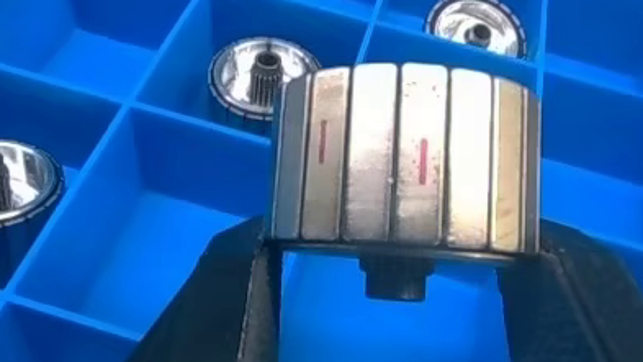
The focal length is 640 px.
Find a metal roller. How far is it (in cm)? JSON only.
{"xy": [406, 164], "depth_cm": 8.2}
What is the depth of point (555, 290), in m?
0.077
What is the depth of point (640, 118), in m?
0.186
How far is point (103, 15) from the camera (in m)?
0.204
